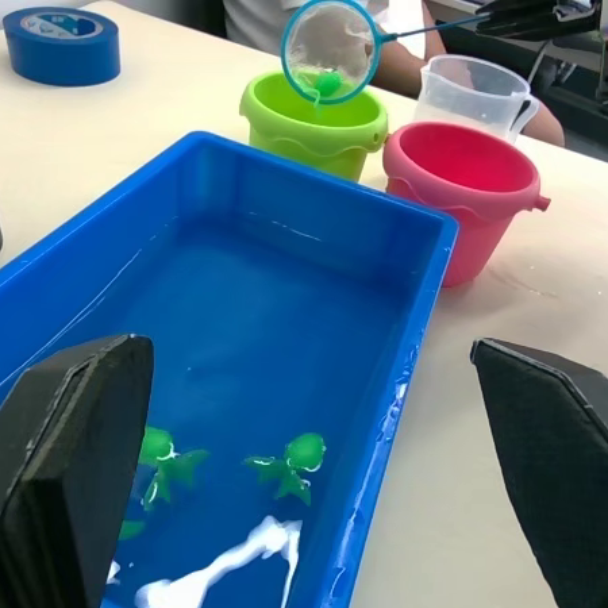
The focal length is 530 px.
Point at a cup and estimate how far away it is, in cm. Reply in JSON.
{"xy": [464, 172], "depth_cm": 43.2}
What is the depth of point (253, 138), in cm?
41.1
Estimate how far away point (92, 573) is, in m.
0.066
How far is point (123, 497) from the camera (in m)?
0.081
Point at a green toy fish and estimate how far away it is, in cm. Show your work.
Pixel: (304, 453)
Edge pixels: (251, 456), (316, 470)
Span in pixels = sqrt((316 - 251)^2 + (470 - 456)^2) = 66 px
Real span: about 3.1 cm
Depth = focal length * real span / span in pixels = 530 * 3.1 / 66 = 24.9 cm
